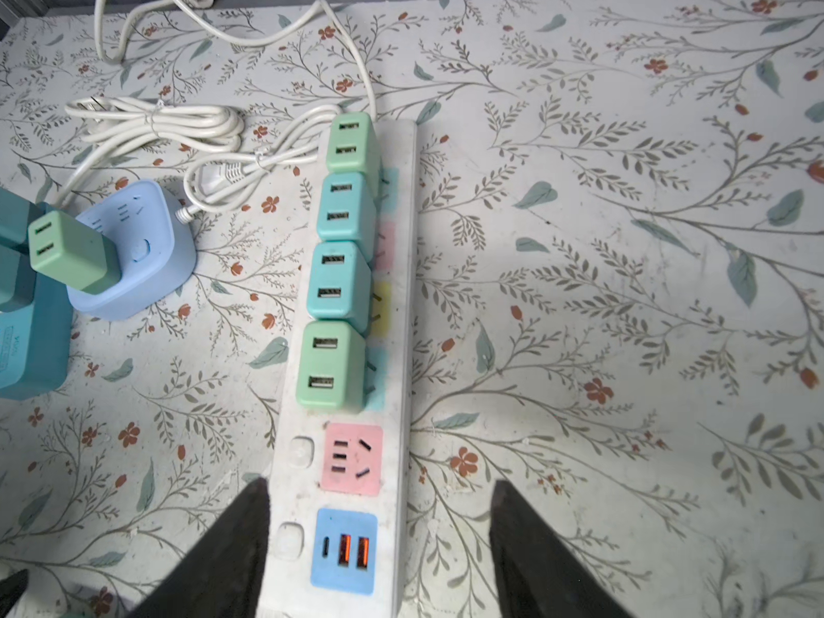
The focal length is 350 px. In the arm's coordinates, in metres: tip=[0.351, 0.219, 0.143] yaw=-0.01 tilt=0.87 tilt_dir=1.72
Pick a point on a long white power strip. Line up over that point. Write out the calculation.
Long white power strip: at (400, 299)
Going straight down, the gripper lands at: (416, 473)
Error right in the picture ≈ -0.003 m
Error up in the picture ≈ 0.096 m
Picture right, in the arm's axes = (cos(yaw), sin(yaw)) = (cos(-0.01), sin(-0.01)) = (1.000, -0.010)
Picture up, in the arm's axes = (-sin(yaw), cos(yaw)) = (0.010, 1.000)
Move = error right * picture right + error up * picture up = -0.003 * (1.000, -0.010) + 0.096 * (0.010, 1.000) = (-0.002, 0.096) m
Goal = tip + move = (0.351, 0.219) + (-0.002, 0.096) = (0.349, 0.315) m
Distance to move = sqrt((-0.002)^2 + 0.096^2) = 0.096 m
Lined up to begin with (within 0.02 m)? 0.096 >= 0.02, so no
